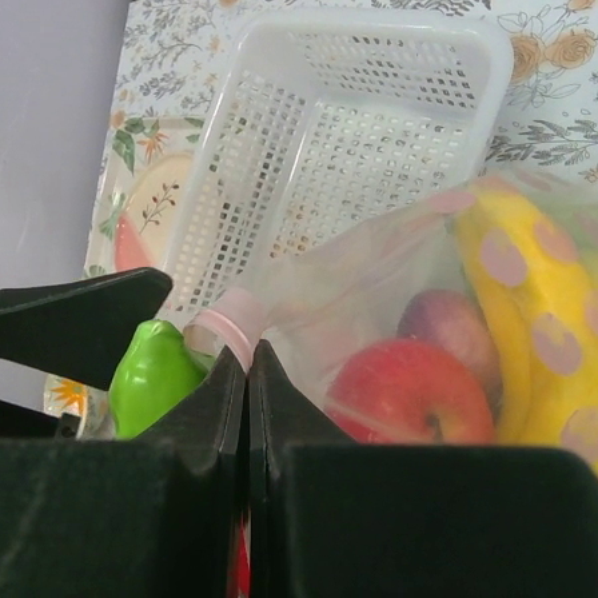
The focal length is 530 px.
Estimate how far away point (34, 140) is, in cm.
78.1
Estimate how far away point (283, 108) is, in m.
0.503
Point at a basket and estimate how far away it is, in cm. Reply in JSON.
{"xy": [350, 114], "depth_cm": 51.4}
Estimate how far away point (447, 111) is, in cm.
43.8
